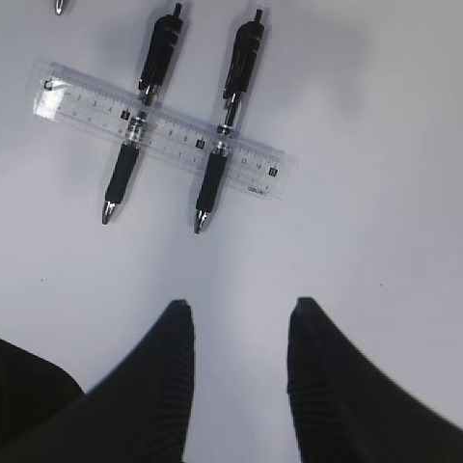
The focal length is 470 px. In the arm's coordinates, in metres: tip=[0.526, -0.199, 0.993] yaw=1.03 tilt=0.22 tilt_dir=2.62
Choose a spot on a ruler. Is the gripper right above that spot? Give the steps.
Ruler: pixel (70, 96)
Spot straight below the gripper: (234, 189)
Error right in the image ≈ -0.105 m
Error up in the image ≈ 0.060 m
Image right, in the arm's axes = (cos(yaw), sin(yaw)) = (cos(1.03), sin(1.03)) = (0.515, 0.857)
Image up, in the arm's axes = (-sin(yaw), cos(yaw)) = (-0.857, 0.515)
Move = error right * image right + error up * image up = -0.105 * (0.515, 0.857) + 0.060 * (-0.857, 0.515) = (-0.105, -0.059) m
Target = tip + move = (0.526, -0.199) + (-0.105, -0.059) = (0.421, -0.258) m
Length of the move = sqrt((-0.105)^2 + (-0.059)^2) = 0.120 m
Lined up (within 0.02 m)? 0.120 >= 0.02, so no
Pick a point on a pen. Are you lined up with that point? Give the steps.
Pen: pixel (248, 38)
Spot straight below the gripper: (234, 189)
Error right in the image ≈ 0.009 m
Error up in the image ≈ 0.095 m
Image right, in the arm's axes = (cos(yaw), sin(yaw)) = (cos(1.03), sin(1.03)) = (0.515, 0.857)
Image up, in the arm's axes = (-sin(yaw), cos(yaw)) = (-0.857, 0.515)
Move = error right * image right + error up * image up = 0.009 * (0.515, 0.857) + 0.095 * (-0.857, 0.515) = (-0.077, 0.057) m
Target = tip + move = (0.526, -0.199) + (-0.077, 0.057) = (0.449, -0.142) m
Length of the move = sqrt((-0.077)^2 + 0.057^2) = 0.096 m
Lined up (within 0.02 m)? 0.096 >= 0.02, so no
